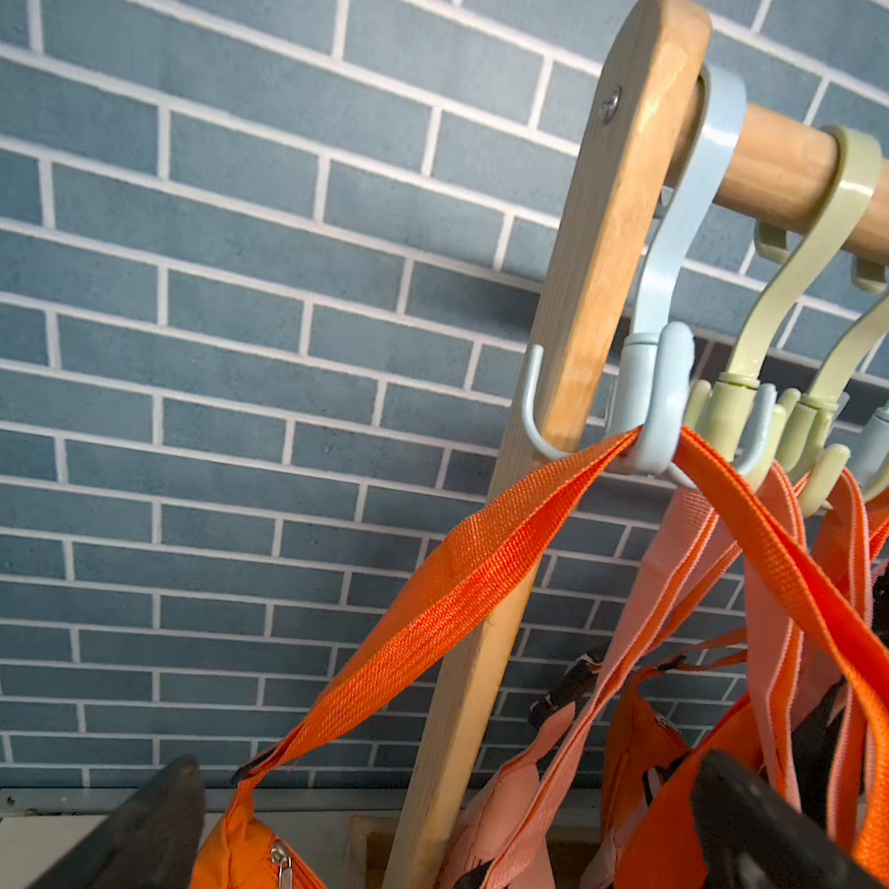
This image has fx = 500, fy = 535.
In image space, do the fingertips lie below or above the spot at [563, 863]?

In the image, the fingertips are above the spot at [563, 863].

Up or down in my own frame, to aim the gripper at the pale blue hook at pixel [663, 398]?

In the gripper's own frame, the vertical direction toward the pale blue hook at pixel [663, 398] is up.

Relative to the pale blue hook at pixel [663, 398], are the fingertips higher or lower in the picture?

The fingertips are lower in the picture.

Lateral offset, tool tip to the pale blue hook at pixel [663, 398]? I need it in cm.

6.4 cm to the right to line up with the pale blue hook at pixel [663, 398].

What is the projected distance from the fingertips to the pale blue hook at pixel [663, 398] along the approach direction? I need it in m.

0.080 m from the fingertips.

